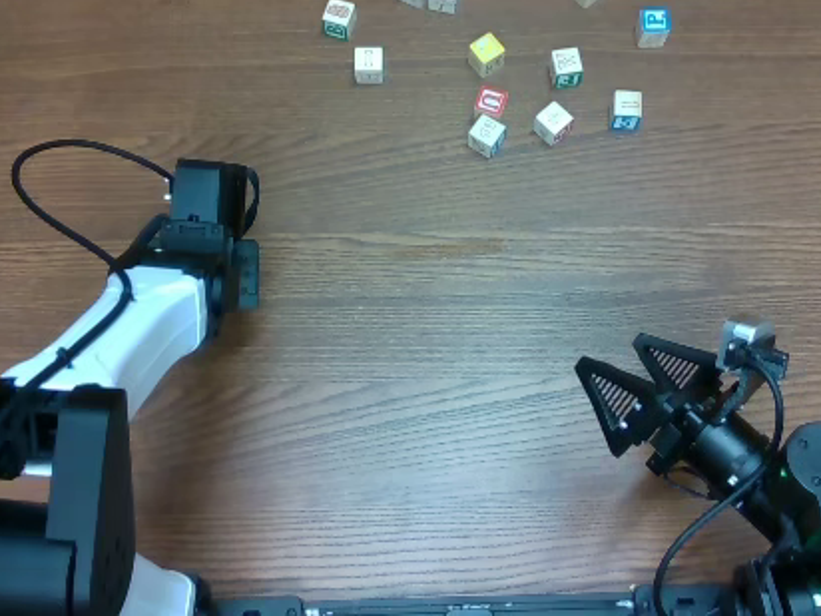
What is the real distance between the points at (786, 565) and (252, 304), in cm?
49.7
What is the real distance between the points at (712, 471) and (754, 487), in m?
0.032
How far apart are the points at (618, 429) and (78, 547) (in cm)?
42.4
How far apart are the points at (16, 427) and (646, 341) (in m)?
0.523
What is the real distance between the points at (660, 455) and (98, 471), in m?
0.432
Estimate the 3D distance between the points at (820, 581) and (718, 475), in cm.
9.9
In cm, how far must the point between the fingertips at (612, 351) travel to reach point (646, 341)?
4.7
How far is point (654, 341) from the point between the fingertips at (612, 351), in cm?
4.9
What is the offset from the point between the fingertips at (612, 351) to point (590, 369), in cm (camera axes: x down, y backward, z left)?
1.0, 4.5, 2.7
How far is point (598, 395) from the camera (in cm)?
72.6
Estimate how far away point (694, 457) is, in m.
0.707
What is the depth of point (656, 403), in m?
0.675
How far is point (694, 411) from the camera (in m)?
0.684
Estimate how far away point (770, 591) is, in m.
0.643
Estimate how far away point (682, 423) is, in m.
0.684
